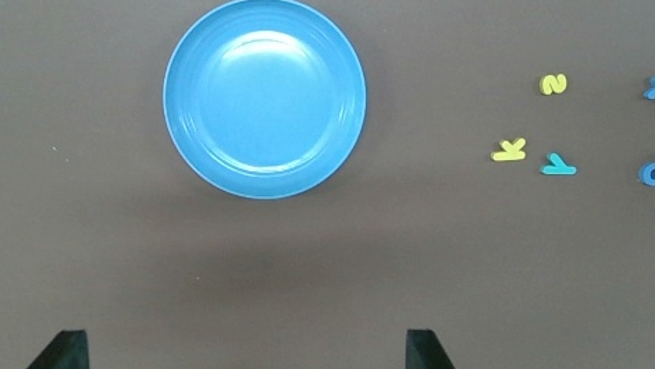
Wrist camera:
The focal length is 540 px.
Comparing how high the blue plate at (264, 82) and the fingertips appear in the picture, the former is higher.
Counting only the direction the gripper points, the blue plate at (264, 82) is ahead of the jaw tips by 15.1 inches.
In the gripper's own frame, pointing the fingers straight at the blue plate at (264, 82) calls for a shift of 0.3 inches left and 3.3 inches up.
